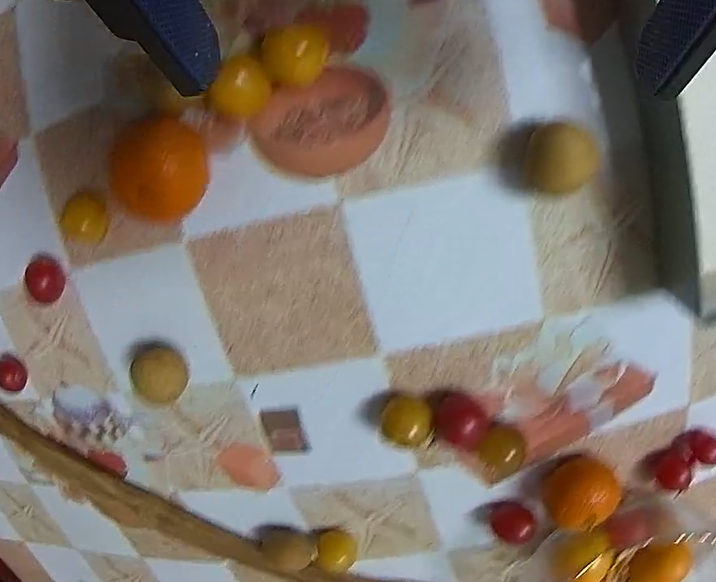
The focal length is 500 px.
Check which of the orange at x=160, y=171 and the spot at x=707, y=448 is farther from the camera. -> spot at x=707, y=448
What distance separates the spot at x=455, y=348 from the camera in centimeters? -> 19.8
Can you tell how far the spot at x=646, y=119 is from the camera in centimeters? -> 15.5
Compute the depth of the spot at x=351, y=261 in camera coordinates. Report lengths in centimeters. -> 18.9
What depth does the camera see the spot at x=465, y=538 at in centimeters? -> 23.9
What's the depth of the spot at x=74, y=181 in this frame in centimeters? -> 19.0
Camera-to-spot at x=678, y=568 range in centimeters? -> 20.2
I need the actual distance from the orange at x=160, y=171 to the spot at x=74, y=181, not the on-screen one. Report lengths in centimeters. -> 7.0
